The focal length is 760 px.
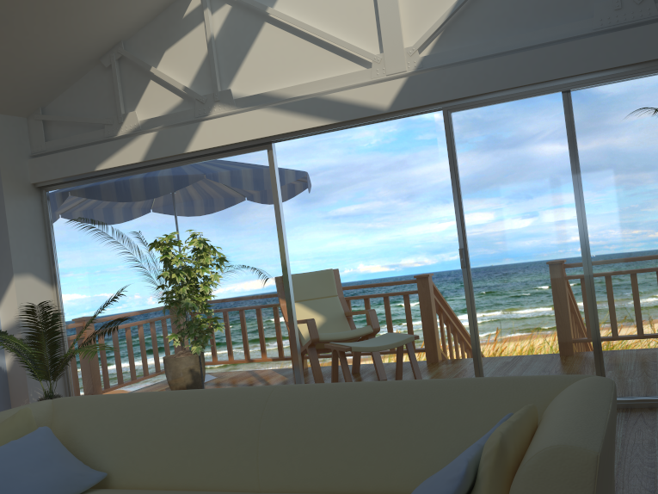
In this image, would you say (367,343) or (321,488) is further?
(367,343)

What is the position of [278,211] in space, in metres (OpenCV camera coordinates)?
(-0.36, -0.26, 5.47)

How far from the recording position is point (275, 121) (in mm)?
5342

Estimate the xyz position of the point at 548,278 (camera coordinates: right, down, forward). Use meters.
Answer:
(1.35, 0.19, 4.73)

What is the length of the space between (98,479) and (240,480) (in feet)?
1.92

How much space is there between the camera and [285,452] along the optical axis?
2681 mm

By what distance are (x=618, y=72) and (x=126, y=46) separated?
3604 mm

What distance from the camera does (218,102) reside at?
557 centimetres

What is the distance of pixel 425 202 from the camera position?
38.2 ft

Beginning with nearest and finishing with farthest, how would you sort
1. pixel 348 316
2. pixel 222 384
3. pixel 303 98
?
1. pixel 303 98
2. pixel 222 384
3. pixel 348 316

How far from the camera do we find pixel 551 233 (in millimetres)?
4711

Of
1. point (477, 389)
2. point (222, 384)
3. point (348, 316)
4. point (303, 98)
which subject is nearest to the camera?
point (477, 389)

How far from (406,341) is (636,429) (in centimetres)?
203

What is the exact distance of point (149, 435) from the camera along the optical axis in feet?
9.65

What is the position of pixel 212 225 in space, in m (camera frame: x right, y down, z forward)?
(-0.88, -0.16, 5.72)

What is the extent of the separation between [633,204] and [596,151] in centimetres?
38

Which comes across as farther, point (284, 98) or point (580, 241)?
point (284, 98)

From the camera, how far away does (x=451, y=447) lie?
245cm

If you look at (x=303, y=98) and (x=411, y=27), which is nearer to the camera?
(x=411, y=27)

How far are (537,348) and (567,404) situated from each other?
2778 mm

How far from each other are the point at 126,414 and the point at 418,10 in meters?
3.27

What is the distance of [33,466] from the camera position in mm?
2748

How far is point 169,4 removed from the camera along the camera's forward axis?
5.74 m
